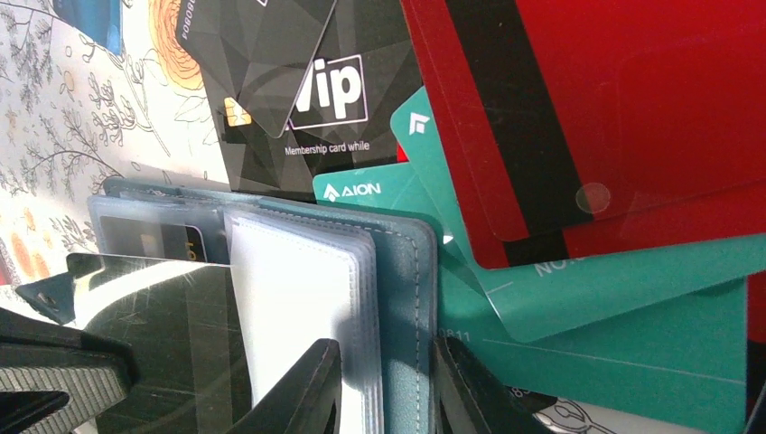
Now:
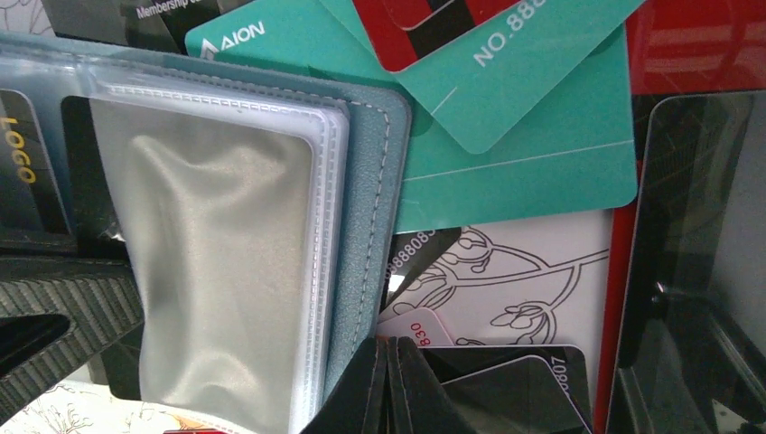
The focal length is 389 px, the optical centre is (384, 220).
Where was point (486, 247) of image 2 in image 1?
[584, 421]
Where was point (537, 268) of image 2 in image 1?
out of view
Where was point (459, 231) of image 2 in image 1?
[554, 398]
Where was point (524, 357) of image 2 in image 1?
out of view
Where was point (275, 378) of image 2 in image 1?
out of view
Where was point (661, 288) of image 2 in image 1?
out of view
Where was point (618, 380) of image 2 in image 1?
out of view
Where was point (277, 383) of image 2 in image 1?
out of view
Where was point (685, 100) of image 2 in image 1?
out of view
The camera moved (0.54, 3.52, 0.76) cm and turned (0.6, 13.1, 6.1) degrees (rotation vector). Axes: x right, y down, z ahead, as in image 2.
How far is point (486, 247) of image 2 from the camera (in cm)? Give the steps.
In image 1: (584, 421)
Lens distortion: small
With the camera's turn undone = (584, 421) rotated by (-0.6, -13.1, -6.1) degrees = (501, 392)
Disparity in y = 392 − 247 = 145 px
Pixels from centre = 392 − 220 = 172 px
Depth = (focal length × move down − pixels from centre × move ahead) / disparity = (389 × 3.52 − 172 × 0.76) / 145 = (1369.28 − 130.72) / 145 = 1238.56 / 145 = 8.5 cm
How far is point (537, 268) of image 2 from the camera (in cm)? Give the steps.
In image 1: out of view, so can't triangulate
Depth ≈ 8.1 cm
